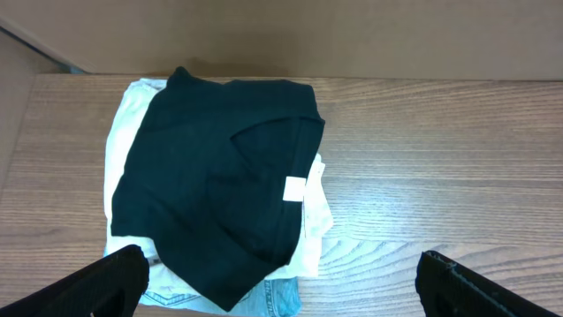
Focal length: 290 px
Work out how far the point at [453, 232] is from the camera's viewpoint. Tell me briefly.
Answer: Roughly 39.9 cm.
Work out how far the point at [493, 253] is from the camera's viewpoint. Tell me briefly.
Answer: Roughly 39.0 cm.
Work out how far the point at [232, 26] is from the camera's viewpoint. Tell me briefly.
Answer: Roughly 33.7 cm.
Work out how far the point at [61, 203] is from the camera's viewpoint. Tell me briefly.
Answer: Roughly 42.8 cm.
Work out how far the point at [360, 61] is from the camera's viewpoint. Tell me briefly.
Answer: Roughly 40.7 cm.
